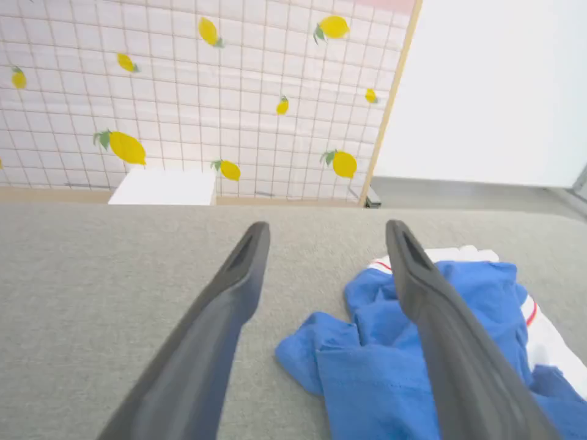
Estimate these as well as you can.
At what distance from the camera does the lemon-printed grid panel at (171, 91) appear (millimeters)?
727mm

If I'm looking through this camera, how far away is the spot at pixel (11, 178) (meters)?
0.805m

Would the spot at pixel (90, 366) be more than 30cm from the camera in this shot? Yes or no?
no

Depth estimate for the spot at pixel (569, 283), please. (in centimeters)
32.6cm

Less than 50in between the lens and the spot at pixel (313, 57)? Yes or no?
yes

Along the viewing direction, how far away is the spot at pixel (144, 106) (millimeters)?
740mm

